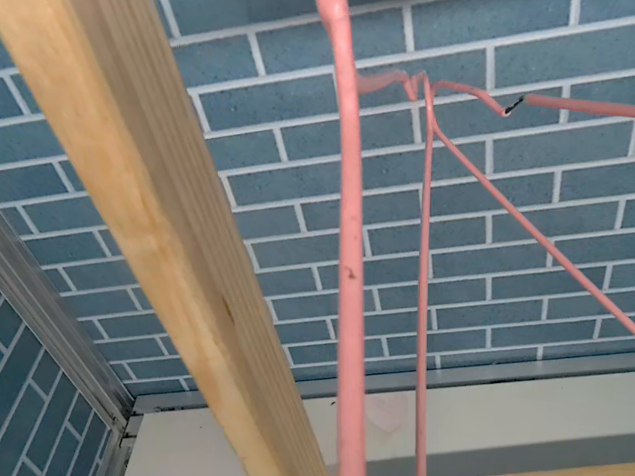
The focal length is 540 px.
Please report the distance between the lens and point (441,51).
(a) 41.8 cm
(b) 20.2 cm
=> a
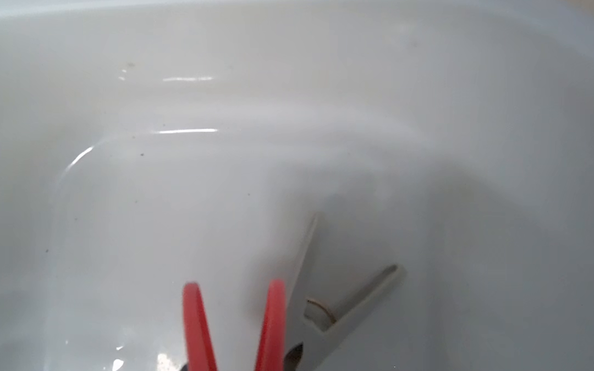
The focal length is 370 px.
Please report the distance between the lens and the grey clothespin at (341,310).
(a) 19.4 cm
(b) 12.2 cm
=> b
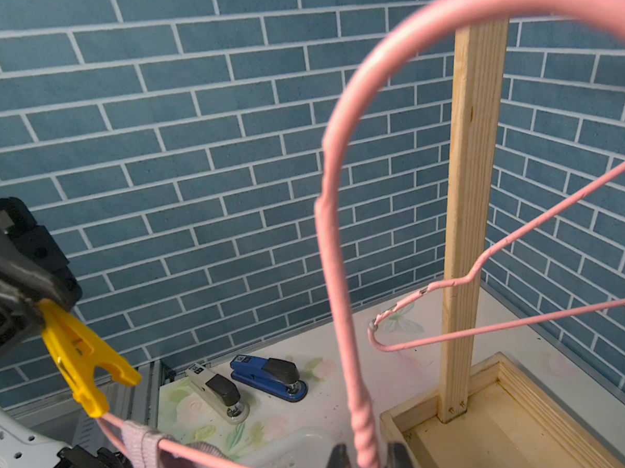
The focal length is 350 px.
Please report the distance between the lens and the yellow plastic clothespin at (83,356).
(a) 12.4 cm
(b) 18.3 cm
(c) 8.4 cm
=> b
